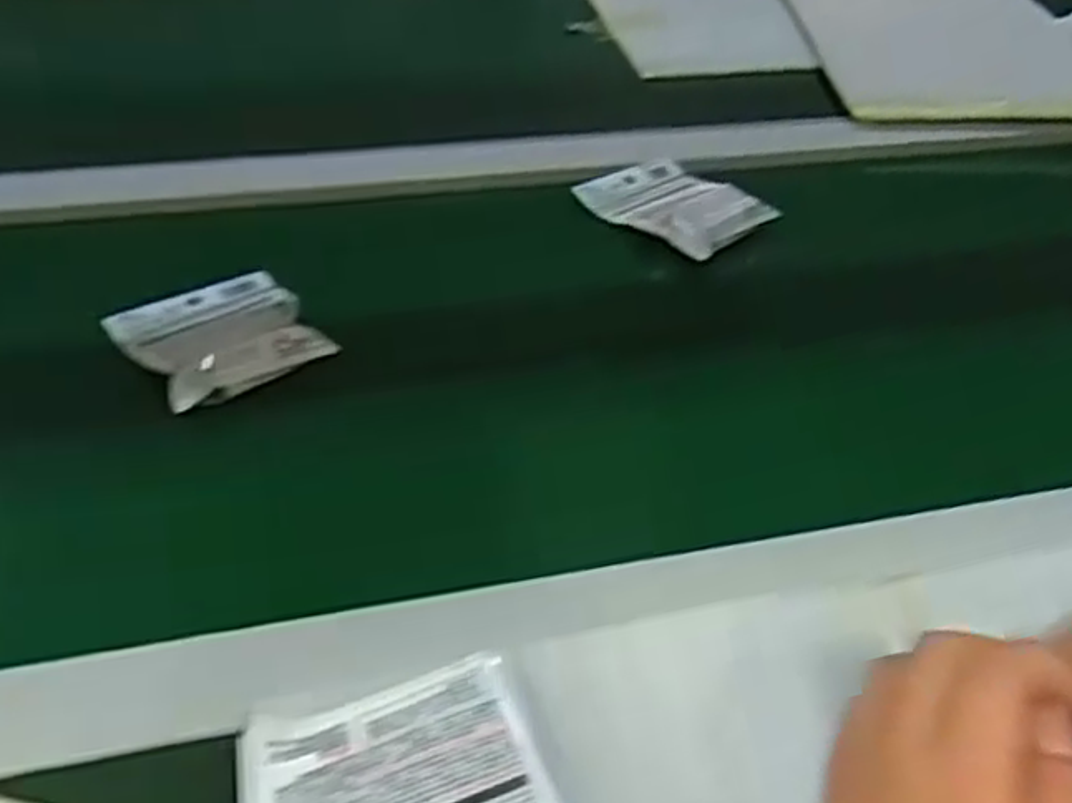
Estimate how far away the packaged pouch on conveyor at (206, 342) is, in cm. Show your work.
Edges: (101, 321), (339, 351)
Physical span ≈ 14.6 cm
Span in pixels = √((339 − 101)² + (351 − 321)²) = 240 px
Focal length ≈ 1060 px
Distance from the camera = focal length × physical span ÷ span in pixels = 1060 × 14.6 ÷ 240 = 64.5 cm
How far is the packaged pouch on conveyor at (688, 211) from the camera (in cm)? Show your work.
Edges: (571, 189), (780, 216)
Physical span ≈ 15.8 cm
Span in pixels = √((780 − 571)² + (216 − 189)²) = 211 px
Distance from the camera = focal length × physical span ÷ span in pixels = 1060 × 15.8 ÷ 211 = 79.4 cm
